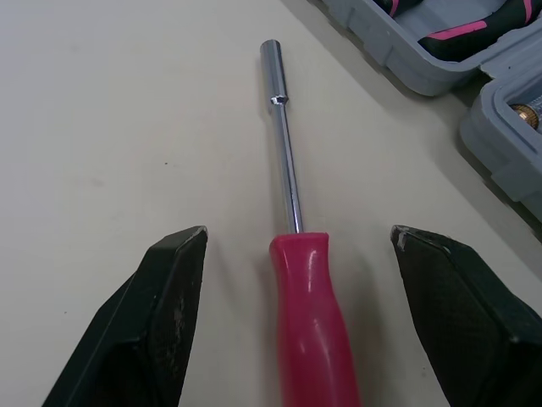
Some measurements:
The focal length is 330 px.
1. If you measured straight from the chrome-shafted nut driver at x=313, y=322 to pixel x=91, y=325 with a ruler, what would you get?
about 5.2 cm
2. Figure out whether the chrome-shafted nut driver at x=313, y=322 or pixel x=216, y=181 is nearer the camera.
the chrome-shafted nut driver at x=313, y=322
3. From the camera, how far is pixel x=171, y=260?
about 7.3 cm
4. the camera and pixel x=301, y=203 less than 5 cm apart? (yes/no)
no
